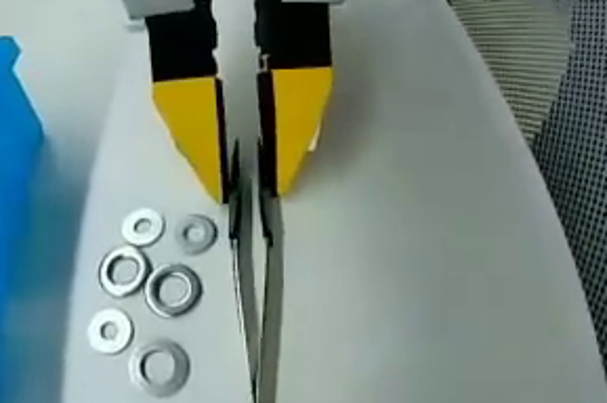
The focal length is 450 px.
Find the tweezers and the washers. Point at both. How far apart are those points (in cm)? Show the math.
Tweezers: pixel (271, 297), depth ~ 14.7 cm
Washers: pixel (152, 294), depth ~ 14.7 cm
Gap in the image plane ~ 4.0 cm
Depth gap = 14.7 - 14.7 = 0.0 cm
Total distance = sqrt(gap in the image plane**2 + depth gap**2) = sqrt(4.0**2 + 0.0**2) = 4.0 cm
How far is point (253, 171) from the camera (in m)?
0.172
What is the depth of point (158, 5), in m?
0.123
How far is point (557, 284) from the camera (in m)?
0.142
